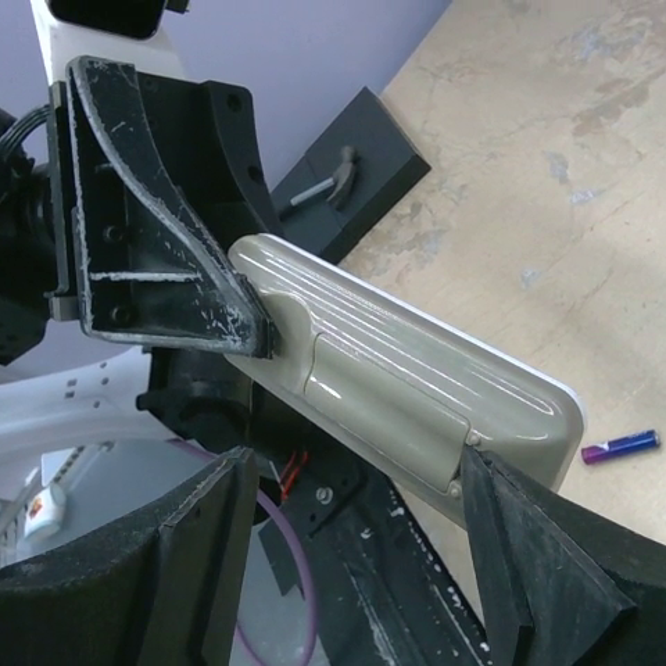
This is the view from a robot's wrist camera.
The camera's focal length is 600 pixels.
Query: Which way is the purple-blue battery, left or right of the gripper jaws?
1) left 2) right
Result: 2
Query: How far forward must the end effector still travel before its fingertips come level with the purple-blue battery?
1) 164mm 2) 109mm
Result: 2
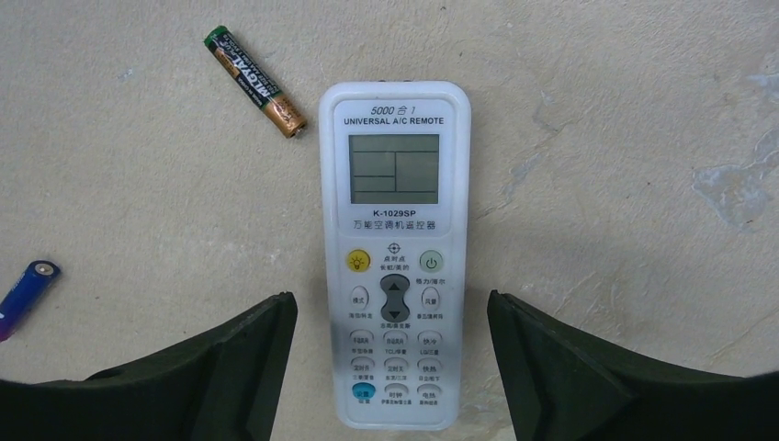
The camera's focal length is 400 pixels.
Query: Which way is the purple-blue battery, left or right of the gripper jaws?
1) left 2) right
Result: 1
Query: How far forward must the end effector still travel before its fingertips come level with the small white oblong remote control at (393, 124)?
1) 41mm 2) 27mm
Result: 2
